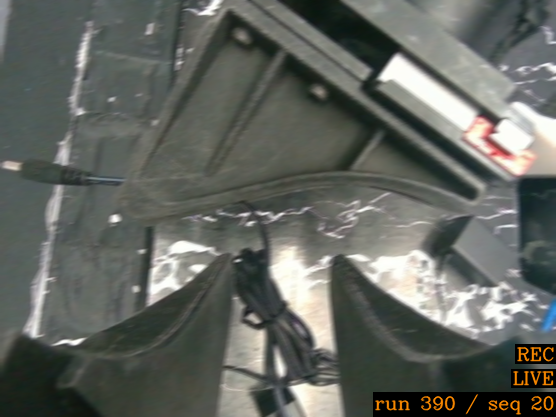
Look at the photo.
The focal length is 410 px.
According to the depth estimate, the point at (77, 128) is 29.7 cm from the camera.
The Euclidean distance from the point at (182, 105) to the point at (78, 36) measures 22.9 cm.
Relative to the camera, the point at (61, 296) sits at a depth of 28.0 cm.
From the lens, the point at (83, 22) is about 30.8 cm away.
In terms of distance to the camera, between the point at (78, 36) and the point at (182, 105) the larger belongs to the point at (78, 36).
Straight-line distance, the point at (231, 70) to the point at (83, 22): 24.0 cm.
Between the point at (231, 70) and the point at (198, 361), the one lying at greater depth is the point at (231, 70).
